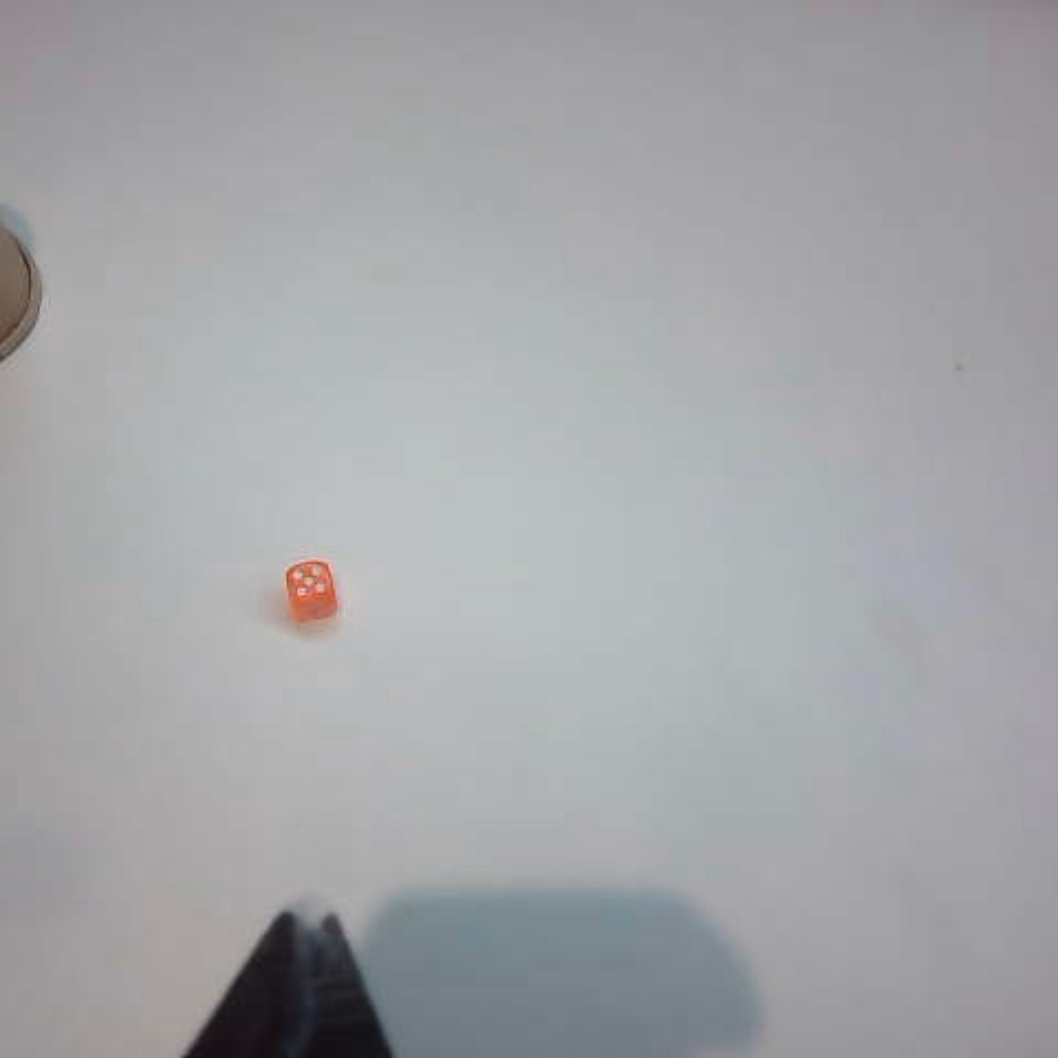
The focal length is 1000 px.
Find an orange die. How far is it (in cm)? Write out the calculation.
Position in the image: (307, 578)
Edges: (306, 560), (315, 617)
Apparent size = √((315 − 306)² + (617 − 560)²) = 58 px
Real size ≈ 1.5 cm
Depth = focal length × real size ÷ apparent size = 1000 × 1.5 ÷ 58 = 25.9 cm
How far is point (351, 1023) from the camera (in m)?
0.08
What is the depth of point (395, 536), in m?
0.28
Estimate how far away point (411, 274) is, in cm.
32.6
